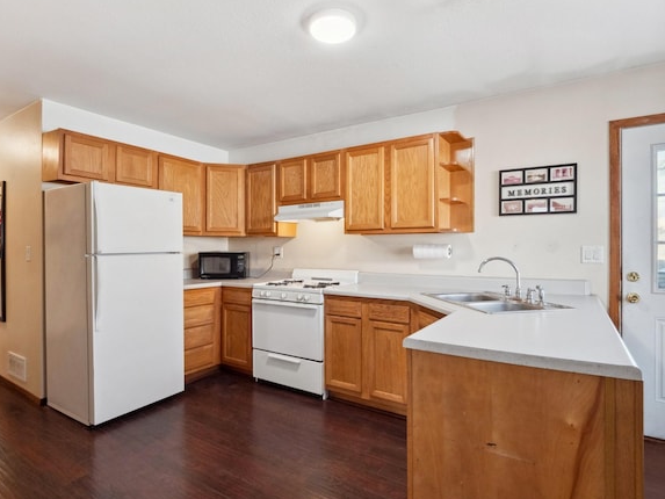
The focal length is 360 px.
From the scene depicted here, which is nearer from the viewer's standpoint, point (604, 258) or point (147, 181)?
point (604, 258)

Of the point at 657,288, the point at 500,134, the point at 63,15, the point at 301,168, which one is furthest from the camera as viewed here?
the point at 301,168

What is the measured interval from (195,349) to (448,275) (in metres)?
2.31

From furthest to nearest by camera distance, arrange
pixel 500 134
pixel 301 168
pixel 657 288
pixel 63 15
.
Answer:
pixel 301 168 > pixel 500 134 > pixel 657 288 > pixel 63 15

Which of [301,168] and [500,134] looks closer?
[500,134]

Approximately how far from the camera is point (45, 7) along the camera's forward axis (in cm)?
173

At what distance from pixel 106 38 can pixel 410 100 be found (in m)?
2.04

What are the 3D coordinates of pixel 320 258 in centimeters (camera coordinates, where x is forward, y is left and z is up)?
(369, 12, -9)

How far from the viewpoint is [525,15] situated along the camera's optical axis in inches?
71.6

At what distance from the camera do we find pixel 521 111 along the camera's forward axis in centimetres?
269

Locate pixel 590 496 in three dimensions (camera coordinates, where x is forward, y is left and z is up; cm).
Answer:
(101, -72, -69)

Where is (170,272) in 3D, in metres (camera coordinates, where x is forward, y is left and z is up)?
(2.85, 1.28, -0.18)

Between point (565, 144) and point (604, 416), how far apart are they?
2133 mm

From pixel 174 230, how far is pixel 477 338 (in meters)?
2.45

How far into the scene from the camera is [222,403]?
111 inches

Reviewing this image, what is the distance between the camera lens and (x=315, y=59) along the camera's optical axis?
88.1 inches

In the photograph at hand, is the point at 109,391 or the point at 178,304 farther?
the point at 178,304

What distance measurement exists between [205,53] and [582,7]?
1979 mm

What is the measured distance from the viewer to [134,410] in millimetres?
2611

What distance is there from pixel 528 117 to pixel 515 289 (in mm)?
1258

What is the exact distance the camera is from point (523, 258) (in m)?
2.68

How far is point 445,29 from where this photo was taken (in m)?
1.93

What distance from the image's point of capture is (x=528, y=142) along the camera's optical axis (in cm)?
267
